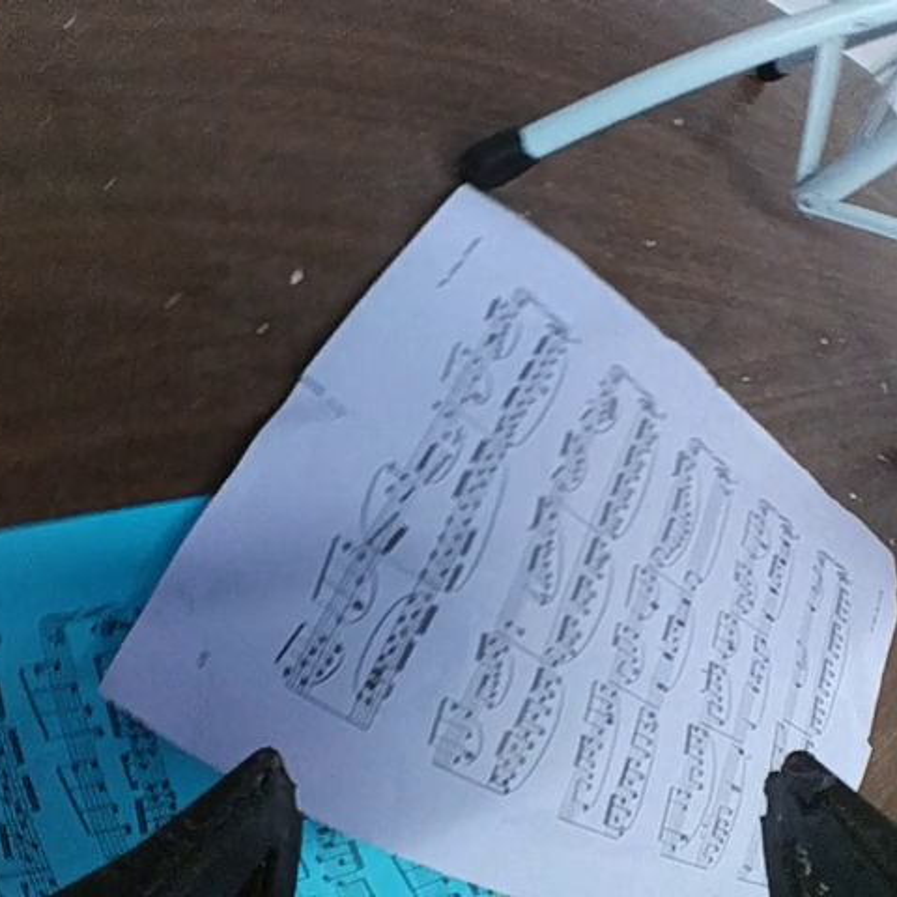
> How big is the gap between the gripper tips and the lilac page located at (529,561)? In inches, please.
4.0
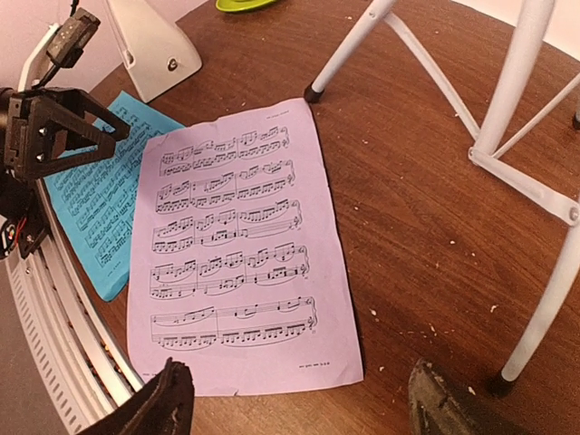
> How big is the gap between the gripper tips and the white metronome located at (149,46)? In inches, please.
17.2
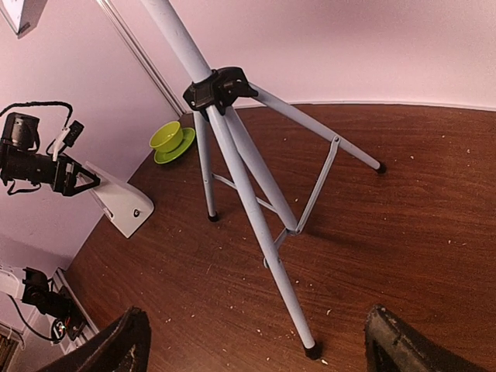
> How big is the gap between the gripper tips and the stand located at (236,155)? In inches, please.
5.9
